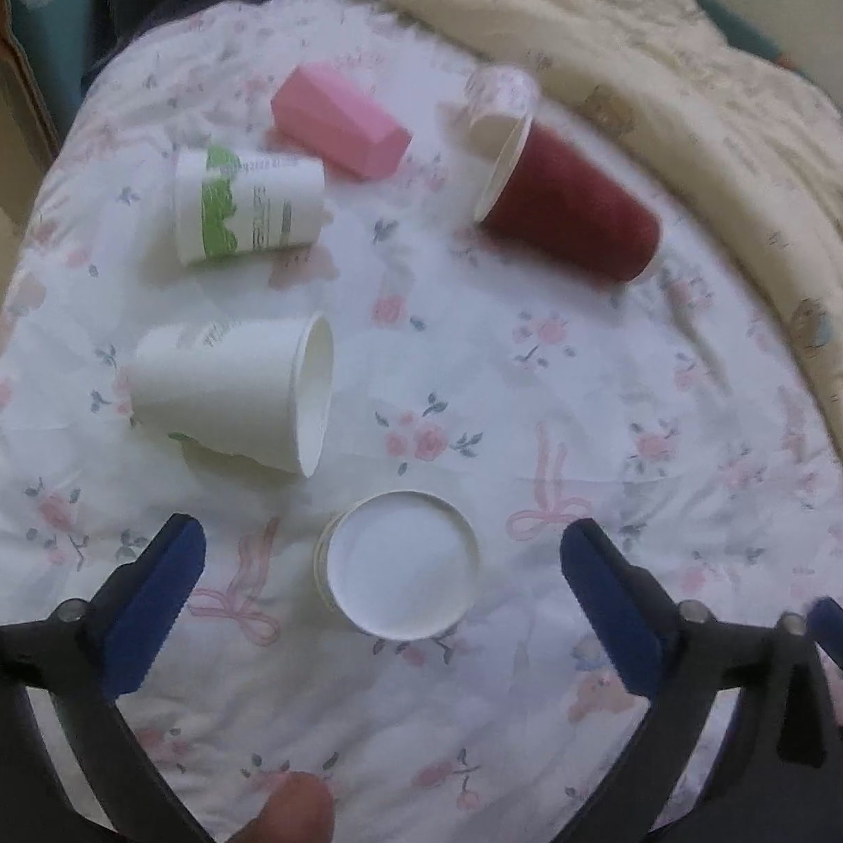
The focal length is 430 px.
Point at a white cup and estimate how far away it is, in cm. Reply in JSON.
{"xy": [238, 387], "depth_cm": 15.4}
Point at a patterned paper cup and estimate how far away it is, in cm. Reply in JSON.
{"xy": [396, 562], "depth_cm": 13.7}
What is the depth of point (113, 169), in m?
0.26
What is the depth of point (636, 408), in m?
0.24
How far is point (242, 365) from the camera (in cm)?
15.6
